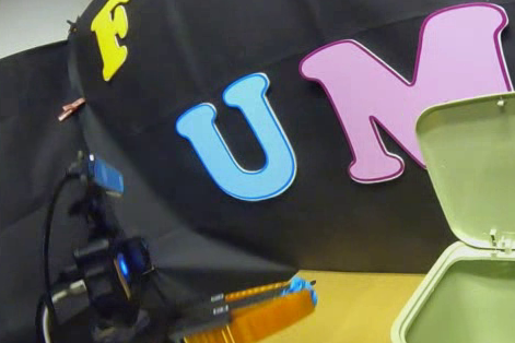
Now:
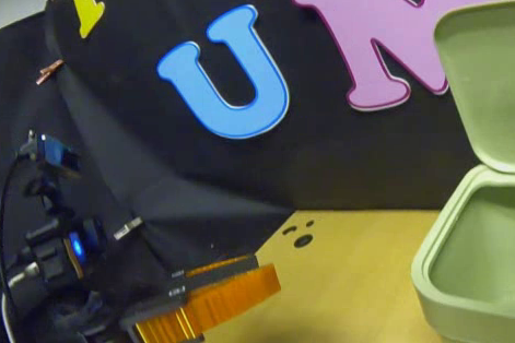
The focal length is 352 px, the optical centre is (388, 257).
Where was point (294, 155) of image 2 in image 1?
[300, 219]
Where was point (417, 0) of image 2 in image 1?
[409, 79]
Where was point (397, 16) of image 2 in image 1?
[392, 95]
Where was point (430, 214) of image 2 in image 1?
[417, 281]
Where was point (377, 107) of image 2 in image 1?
[375, 180]
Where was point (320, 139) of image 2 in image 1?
[324, 206]
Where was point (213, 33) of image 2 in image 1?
[229, 97]
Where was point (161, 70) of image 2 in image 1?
[179, 127]
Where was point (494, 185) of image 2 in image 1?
[468, 259]
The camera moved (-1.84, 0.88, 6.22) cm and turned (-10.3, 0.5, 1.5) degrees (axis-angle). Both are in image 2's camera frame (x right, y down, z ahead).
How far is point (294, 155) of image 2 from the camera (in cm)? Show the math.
In image 1: (300, 219)
Lens distortion: too large to triangulate
Depth by eye: about 71.3 cm
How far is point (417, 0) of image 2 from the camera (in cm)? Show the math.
In image 1: (409, 79)
Lens distortion: too large to triangulate
Depth by eye: about 36.7 cm
